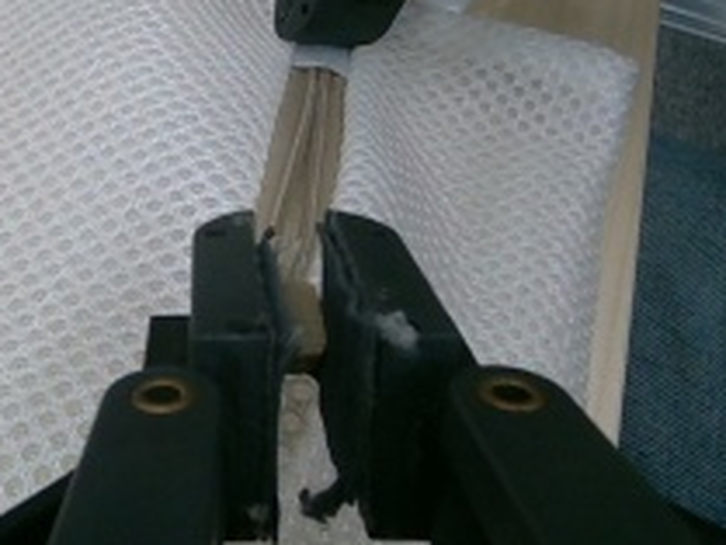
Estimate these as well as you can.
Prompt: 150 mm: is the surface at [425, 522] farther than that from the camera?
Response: no

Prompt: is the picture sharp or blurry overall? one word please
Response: blurry

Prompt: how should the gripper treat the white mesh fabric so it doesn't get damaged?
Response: pinch it gently and lift slowly so the mesh doesn't snag or tear.

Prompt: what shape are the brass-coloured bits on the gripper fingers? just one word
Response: round

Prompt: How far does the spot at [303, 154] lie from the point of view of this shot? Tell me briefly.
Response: Roughly 163 mm.

